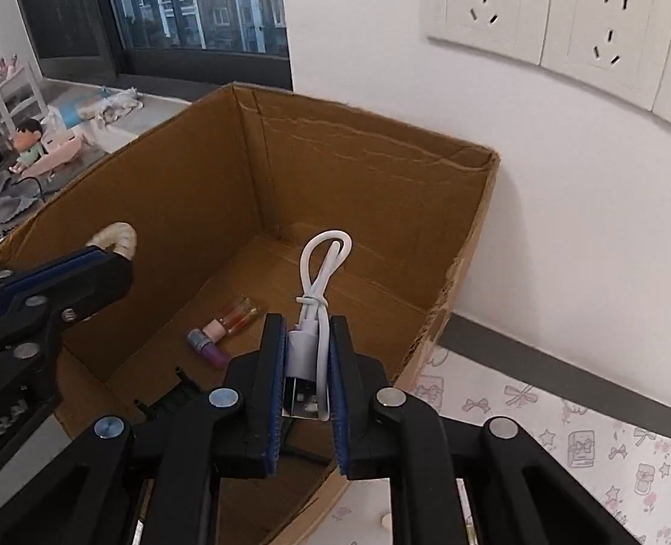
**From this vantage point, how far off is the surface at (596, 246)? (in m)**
0.26

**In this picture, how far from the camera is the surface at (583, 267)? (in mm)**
278

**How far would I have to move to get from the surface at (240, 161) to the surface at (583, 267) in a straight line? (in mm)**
371

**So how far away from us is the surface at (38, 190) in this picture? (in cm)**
58

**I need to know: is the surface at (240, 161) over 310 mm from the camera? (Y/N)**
Y

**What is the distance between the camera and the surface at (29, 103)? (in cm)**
70

